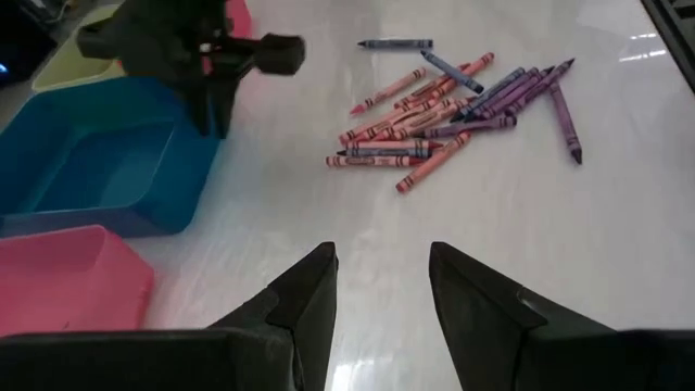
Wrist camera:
Is the separation between the pink tray near x=76, y=277 and the tool tip below 800 millimetres? Yes or no? yes
